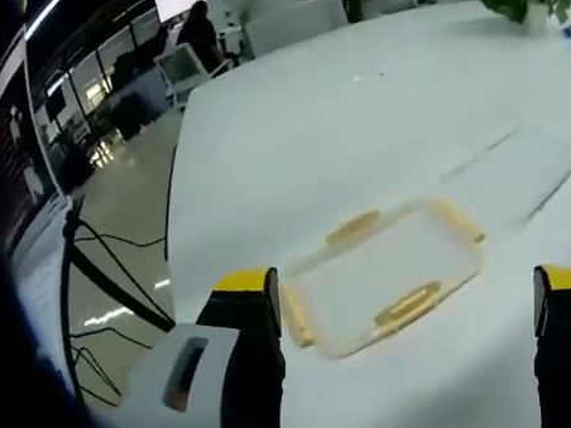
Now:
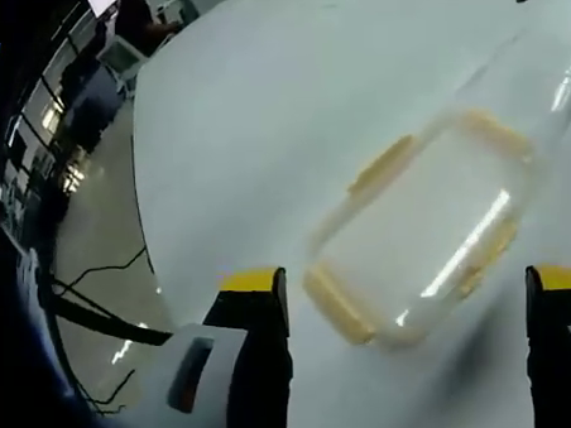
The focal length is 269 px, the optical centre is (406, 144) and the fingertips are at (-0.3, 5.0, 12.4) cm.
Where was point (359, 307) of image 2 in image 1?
[309, 319]
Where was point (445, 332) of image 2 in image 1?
[367, 355]
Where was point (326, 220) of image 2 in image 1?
[306, 256]
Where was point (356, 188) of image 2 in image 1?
[333, 239]
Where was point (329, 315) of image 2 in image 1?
[288, 319]
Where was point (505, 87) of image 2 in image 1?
[481, 182]
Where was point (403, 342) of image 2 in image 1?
[338, 354]
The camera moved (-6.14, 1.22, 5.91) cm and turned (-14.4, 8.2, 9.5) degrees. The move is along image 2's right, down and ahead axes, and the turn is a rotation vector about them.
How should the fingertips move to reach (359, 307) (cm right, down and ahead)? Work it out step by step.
Same point in image 1: (309, 319)
Lens distortion: too large to triangulate
Estimated depth: about 15.9 cm
Right of the camera: about -3.2 cm
Down from the camera: about 11.3 cm
Offset = (right, down, depth) - fingertips = (-3.2, 11.3, 15.9) - (-0.3, 5.0, 12.4) = (-2.9, 6.3, 3.5) cm
Between the fingers? no
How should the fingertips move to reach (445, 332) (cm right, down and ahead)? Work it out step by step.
Same point in image 1: (367, 355)
Lens distortion: too large to triangulate
Estimated depth: about 14.4 cm
Right of the camera: about 2.6 cm
Down from the camera: about 12.4 cm
Offset = (right, down, depth) - fingertips = (2.6, 12.4, 14.4) - (-0.3, 5.0, 12.4) = (2.9, 7.4, 2.0) cm
Between the fingers? no
